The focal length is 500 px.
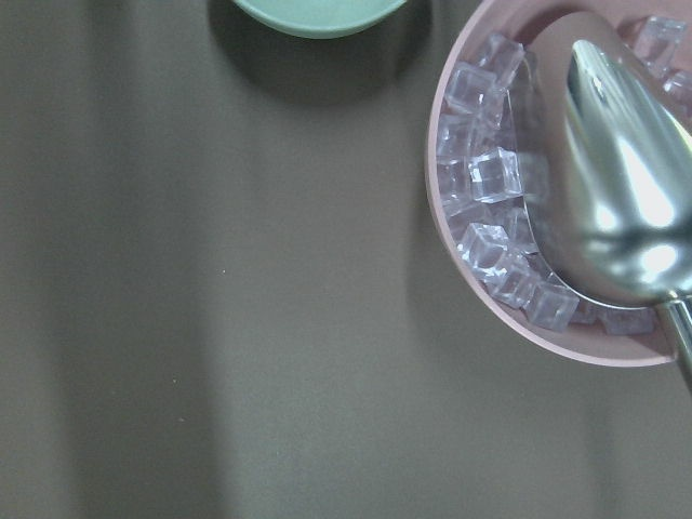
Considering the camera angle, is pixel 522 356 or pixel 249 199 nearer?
pixel 249 199

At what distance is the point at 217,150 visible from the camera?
30.4 cm

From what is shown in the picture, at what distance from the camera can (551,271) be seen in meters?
0.258

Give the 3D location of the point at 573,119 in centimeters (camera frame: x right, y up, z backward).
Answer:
(11.3, 6.9, -24.9)

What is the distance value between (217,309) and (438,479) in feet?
0.599

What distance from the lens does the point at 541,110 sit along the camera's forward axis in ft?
0.852

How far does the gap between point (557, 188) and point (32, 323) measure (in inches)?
12.13

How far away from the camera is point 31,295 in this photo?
11.78 inches

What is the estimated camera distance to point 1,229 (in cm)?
29.5

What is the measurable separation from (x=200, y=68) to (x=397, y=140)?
0.415 ft

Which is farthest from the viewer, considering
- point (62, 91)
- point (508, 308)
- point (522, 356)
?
point (522, 356)

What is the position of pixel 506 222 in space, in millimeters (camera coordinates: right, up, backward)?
(83, 19, -262)

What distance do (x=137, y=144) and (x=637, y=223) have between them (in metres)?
0.274

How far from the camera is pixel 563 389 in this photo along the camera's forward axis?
0.336 meters

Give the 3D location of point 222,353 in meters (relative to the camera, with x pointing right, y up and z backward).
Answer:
(-0.078, -0.059, -0.312)

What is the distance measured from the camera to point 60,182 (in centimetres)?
29.7

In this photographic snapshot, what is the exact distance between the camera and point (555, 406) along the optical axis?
0.336 metres

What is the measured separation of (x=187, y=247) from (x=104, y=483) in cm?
15.7

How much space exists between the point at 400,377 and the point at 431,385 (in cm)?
2.2

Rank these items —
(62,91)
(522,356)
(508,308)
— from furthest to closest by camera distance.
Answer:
(522,356) → (62,91) → (508,308)

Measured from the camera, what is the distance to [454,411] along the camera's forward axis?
329mm

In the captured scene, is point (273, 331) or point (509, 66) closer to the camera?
point (509, 66)

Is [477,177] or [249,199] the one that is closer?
[477,177]
